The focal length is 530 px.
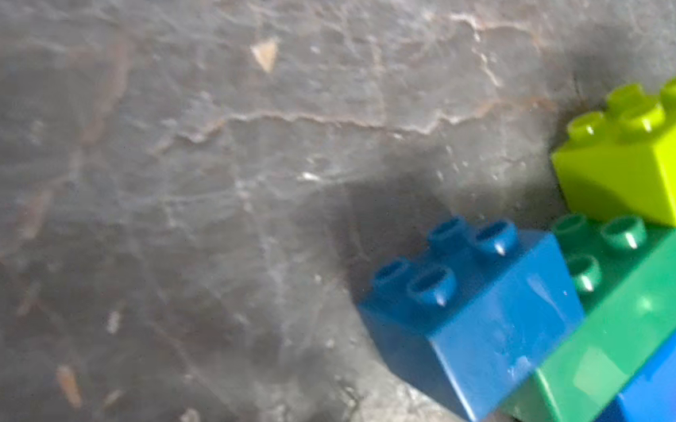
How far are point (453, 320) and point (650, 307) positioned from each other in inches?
2.06

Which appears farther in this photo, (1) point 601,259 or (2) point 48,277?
(1) point 601,259

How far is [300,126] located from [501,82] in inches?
2.09

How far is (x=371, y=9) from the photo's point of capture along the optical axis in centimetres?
11.7

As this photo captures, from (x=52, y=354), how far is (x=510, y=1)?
0.396ft

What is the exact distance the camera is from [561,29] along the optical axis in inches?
5.41

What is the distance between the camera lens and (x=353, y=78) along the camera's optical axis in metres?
0.115

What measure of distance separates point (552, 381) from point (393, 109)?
0.209 ft

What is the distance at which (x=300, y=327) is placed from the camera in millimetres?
111

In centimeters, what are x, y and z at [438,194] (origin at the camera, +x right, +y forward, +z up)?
(2.4, 12.4, 0.3)

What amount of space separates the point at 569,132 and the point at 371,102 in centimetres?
5.5

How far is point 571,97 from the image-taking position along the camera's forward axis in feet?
0.456

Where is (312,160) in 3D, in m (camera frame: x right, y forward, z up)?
(-0.004, 0.112, 0.009)

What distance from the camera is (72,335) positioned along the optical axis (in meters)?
0.096

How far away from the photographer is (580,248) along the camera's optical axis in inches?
4.82

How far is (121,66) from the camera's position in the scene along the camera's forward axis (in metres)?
0.099

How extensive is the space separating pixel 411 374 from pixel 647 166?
0.223 feet

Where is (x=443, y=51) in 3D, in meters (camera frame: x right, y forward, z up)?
(0.025, 0.124, 0.034)

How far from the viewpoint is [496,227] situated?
0.105m
